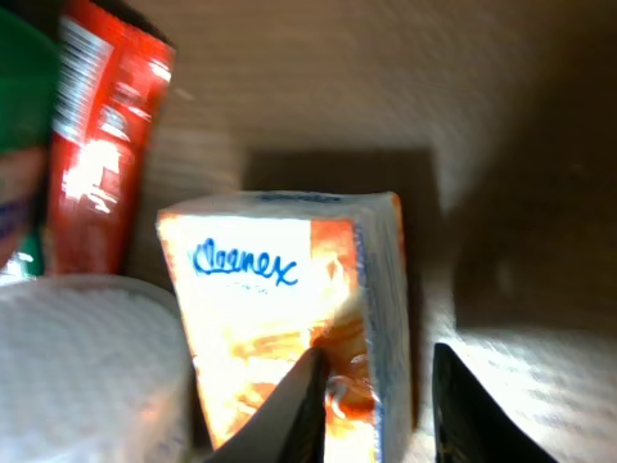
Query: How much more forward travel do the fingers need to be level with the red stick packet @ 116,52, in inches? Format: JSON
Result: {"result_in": 2.2}
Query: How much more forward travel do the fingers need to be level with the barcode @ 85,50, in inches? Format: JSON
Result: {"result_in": 2.2}
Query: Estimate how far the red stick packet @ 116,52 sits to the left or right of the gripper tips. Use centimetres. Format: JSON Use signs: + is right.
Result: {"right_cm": -7.3}
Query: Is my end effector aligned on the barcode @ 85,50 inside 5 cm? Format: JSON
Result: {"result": false}
